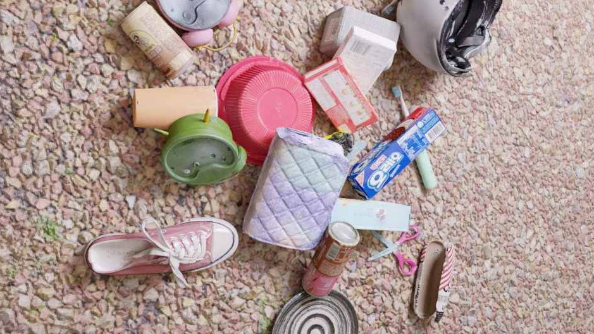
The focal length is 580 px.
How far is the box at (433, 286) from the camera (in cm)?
117.7
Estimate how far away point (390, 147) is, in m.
1.070
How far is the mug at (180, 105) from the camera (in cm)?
91.6
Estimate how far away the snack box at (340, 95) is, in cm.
102.7
